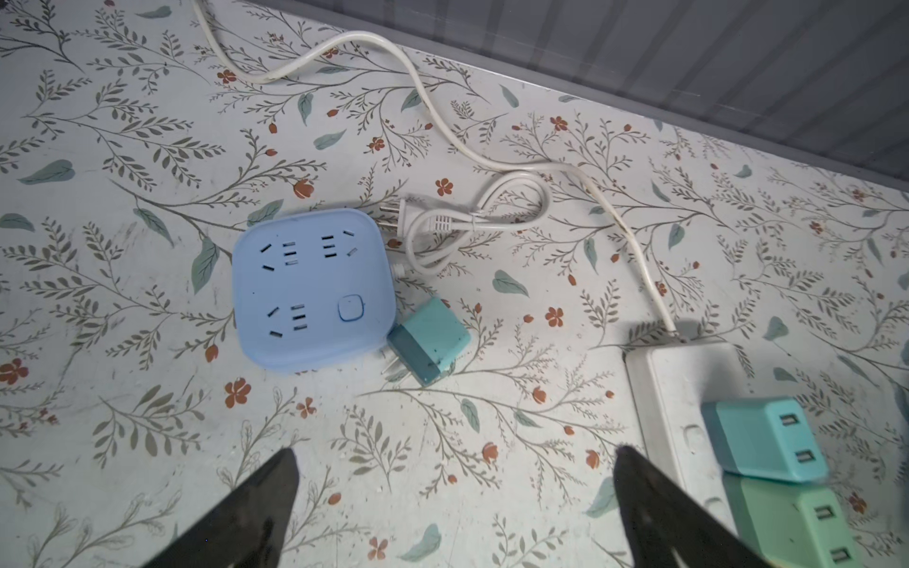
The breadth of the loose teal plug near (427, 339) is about 4.5 cm.
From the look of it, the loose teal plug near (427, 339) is 21.4 cm from the camera.
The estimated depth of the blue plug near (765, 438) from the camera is 18.7 cm.
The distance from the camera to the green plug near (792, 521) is 17.6 cm.
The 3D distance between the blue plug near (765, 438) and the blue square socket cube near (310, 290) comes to 28.9 cm.
